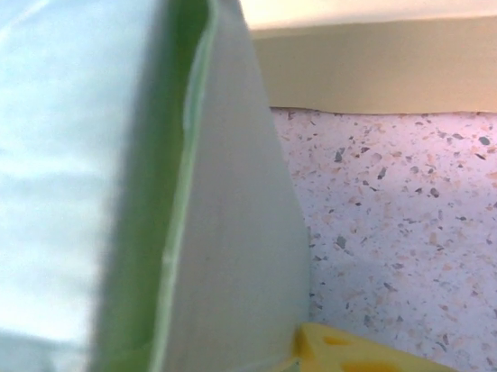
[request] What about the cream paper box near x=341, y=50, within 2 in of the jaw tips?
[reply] No
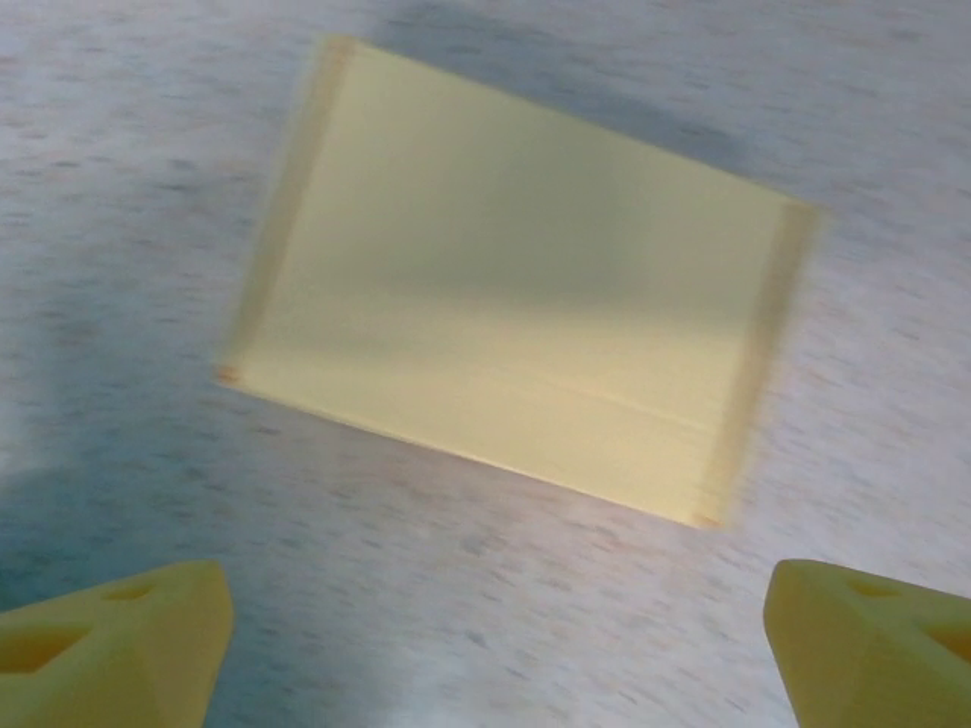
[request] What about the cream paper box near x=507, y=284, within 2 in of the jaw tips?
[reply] No
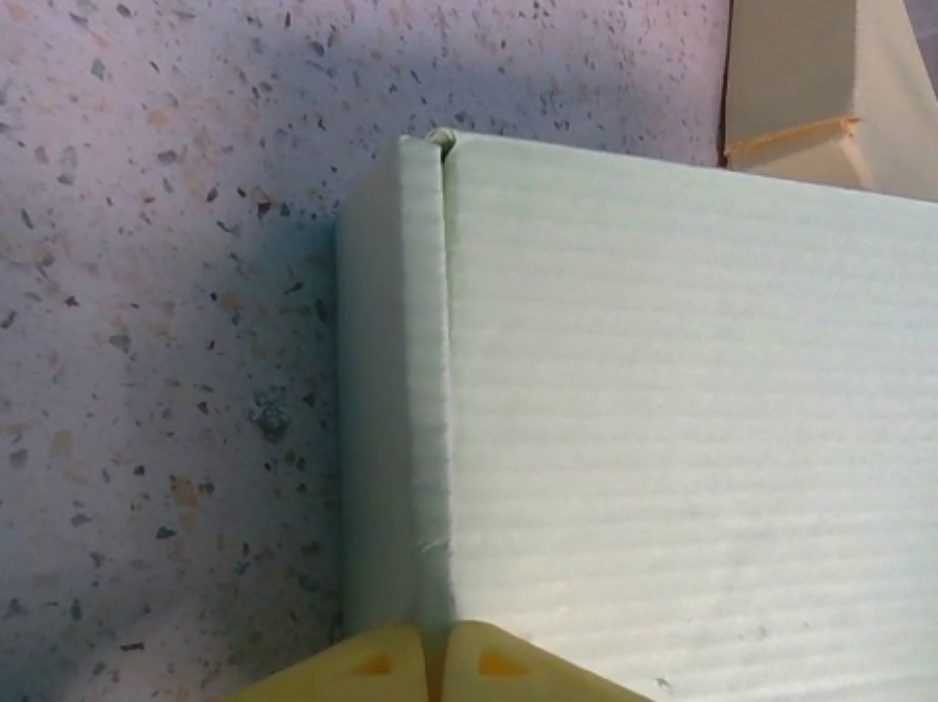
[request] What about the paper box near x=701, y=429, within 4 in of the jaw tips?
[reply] Yes
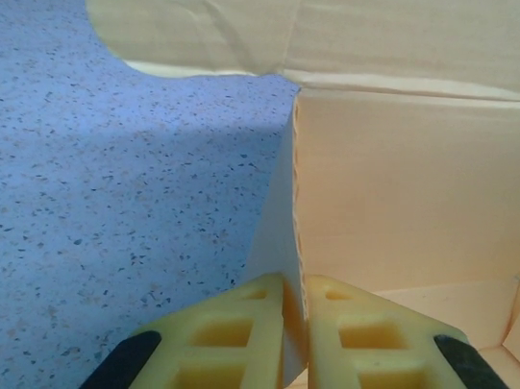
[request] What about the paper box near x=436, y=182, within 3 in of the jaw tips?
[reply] Yes
